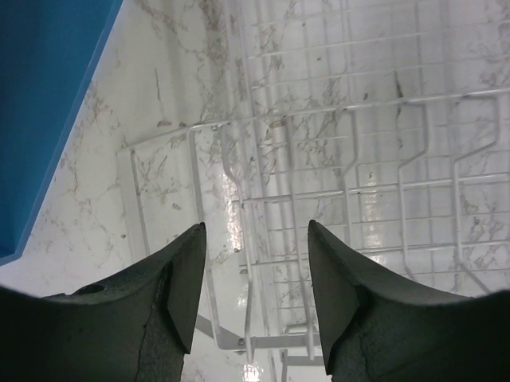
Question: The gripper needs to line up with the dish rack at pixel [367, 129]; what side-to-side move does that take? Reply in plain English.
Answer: For the dish rack: 4.4 inches to the right.

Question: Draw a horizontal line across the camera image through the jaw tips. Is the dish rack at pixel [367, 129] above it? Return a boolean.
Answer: True.

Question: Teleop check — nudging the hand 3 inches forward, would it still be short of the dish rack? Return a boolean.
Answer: True

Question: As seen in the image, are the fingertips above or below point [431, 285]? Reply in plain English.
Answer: In the image, the fingertips are above point [431, 285].

